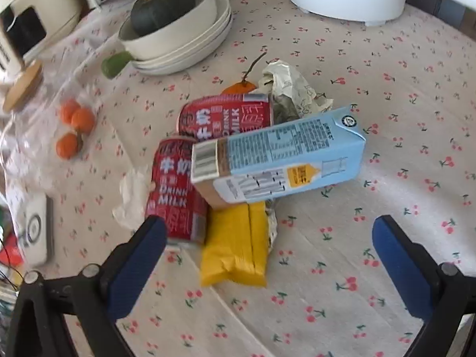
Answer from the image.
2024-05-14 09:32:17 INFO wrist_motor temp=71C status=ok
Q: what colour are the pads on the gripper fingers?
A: dark blue
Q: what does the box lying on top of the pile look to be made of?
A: coated cardboard
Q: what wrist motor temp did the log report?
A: 71 °C
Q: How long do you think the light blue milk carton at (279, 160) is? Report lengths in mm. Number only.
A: 117
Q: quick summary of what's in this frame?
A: A gripper is over a table with a patterned cloth, facing a small pile of cans, a carton and wrappers, with stacked bowls behind.
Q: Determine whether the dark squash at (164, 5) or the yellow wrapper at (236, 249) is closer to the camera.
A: yellow wrapper
